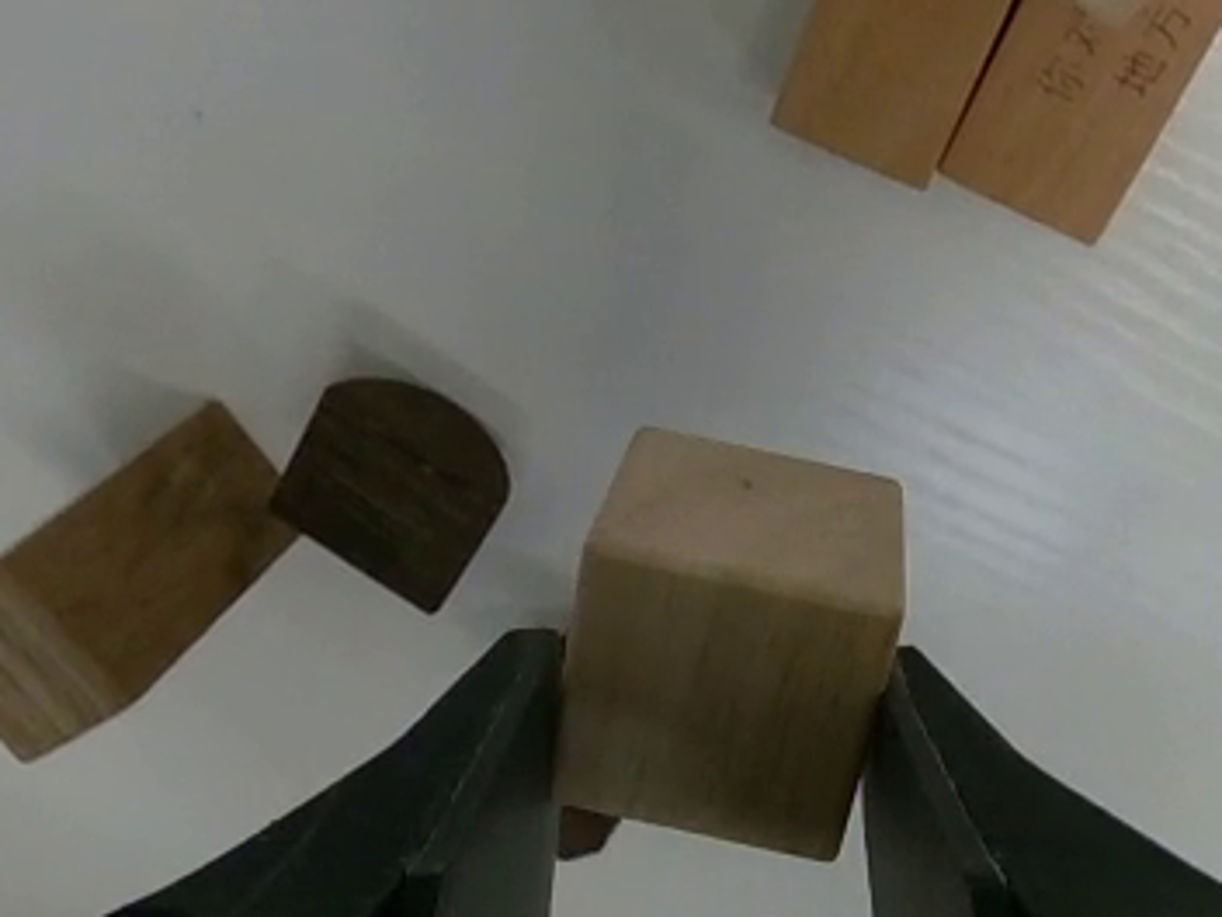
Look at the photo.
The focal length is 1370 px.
If something moved straight from the lens to each object at the same pace, which trip, to the dark brown block seen at [400, 481] or the tan cube seen at [741, 609], would be slower?
Answer:
the dark brown block
Would the tan cube seen at [741, 609] take up less of the picture if it were relocated to the dark brown block seen at [400, 481]'s position?
Answer:
yes
Suppose the dark brown block seen at [400, 481] is centered in the frame; which way should the camera turn to center the tan cube seen at [741, 609] instead, left or right?
Answer:
right
Suppose someone rolled the dark brown block seen at [400, 481] directly at the tan cube seen at [741, 609]. Would it head toward the right or left of the photo?
Answer:
right
